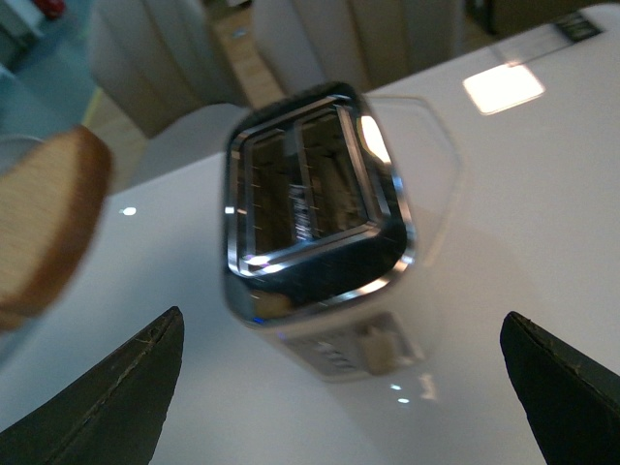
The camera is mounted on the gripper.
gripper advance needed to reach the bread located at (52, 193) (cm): 11
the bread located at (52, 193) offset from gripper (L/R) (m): left 0.14
